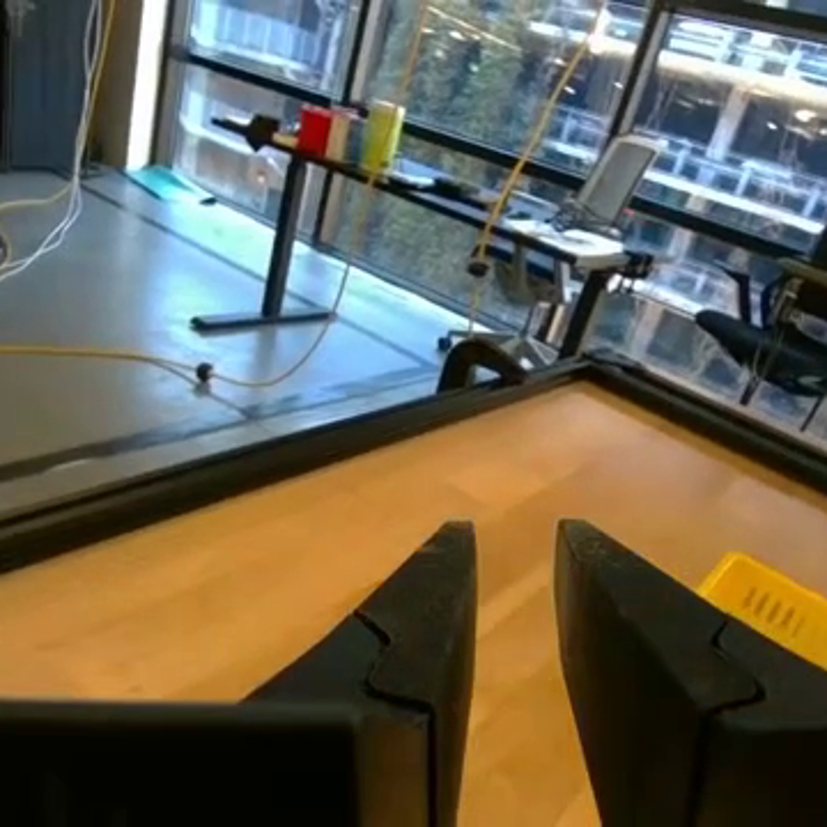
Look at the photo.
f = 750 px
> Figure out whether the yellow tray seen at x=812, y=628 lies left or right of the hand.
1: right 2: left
1: right
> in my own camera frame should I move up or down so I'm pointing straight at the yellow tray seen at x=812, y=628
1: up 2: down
2: down
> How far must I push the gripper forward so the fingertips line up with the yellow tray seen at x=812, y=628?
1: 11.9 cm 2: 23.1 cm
2: 23.1 cm
